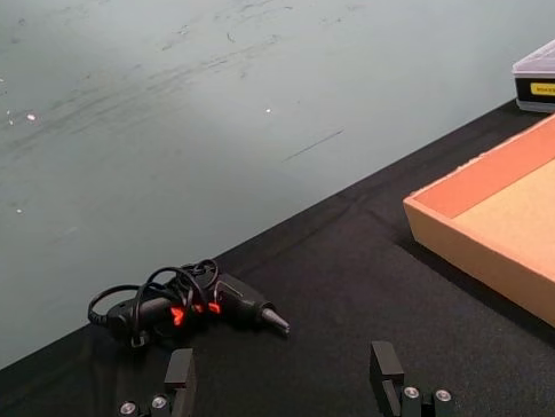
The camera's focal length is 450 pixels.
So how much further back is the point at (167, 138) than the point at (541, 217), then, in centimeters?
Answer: Roughly 33cm.
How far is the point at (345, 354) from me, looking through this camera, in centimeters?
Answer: Depth: 30cm.
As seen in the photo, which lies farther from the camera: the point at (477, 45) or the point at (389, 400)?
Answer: The point at (477, 45) is deeper.
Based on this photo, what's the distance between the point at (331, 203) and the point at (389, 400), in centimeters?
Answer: About 32cm, straight-line.
